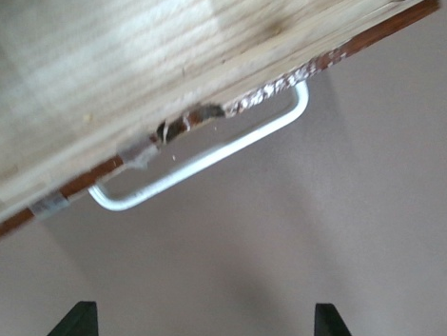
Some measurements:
How far is it from the fingertips to the white handle located at (207,155) (centimetres)? Around 12.5 cm, I'd say.
